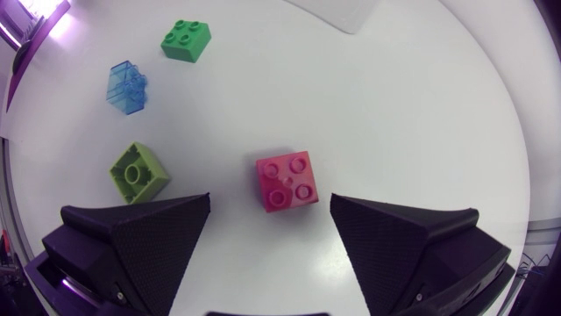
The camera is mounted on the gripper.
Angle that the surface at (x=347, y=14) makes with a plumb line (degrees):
89 deg
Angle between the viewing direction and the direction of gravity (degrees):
11 deg
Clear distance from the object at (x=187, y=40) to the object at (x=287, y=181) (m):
0.097 meters
